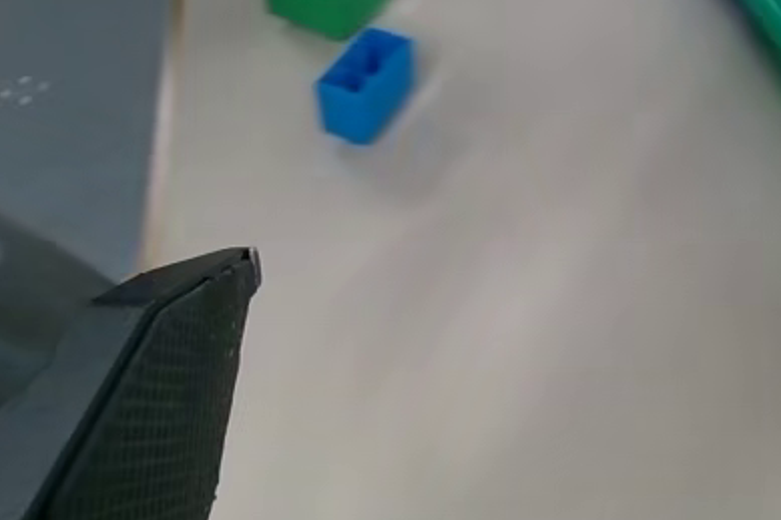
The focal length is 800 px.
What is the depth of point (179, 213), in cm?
22.8
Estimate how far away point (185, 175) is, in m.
0.238
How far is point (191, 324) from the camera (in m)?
0.081
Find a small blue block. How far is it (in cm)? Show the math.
Position in the image: (366, 87)
Opposite edges: (329, 131), (404, 37)
Apparent size = √((404 − 329)² + (131 − 37)²) = 120 px
True size ≈ 3.7 cm
Depth = focal length × true size / apparent size = 800 × 3.7 / 120 = 24.7 cm
